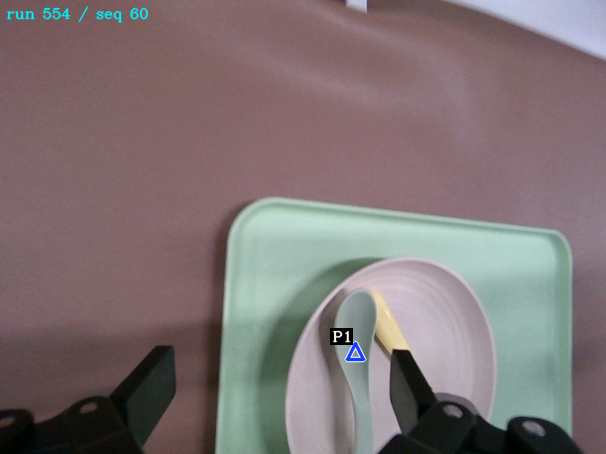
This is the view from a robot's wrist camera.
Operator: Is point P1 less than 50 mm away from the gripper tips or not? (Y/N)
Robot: N
